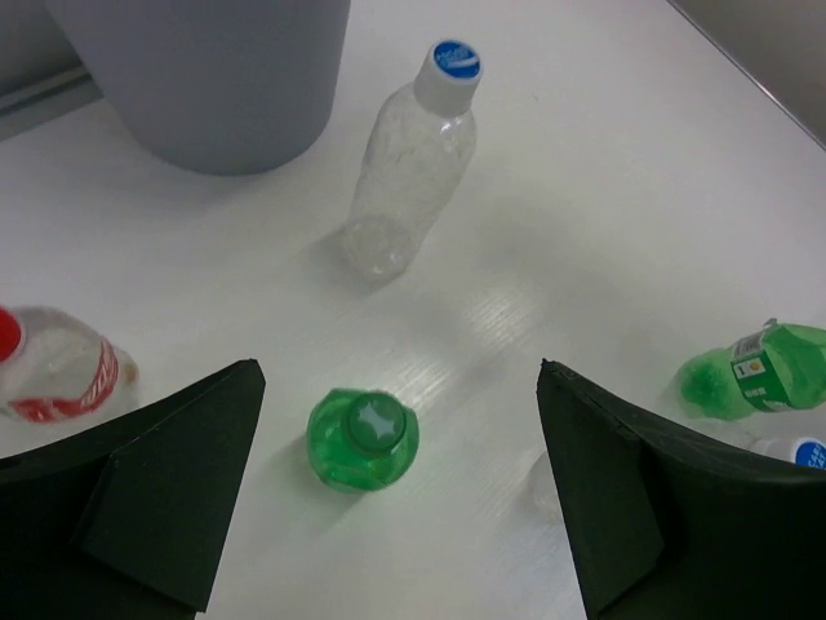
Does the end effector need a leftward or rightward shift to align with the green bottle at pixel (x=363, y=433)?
Confirmed: left.
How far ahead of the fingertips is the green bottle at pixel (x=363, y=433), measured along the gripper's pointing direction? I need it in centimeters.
2.5 cm along the approach axis.
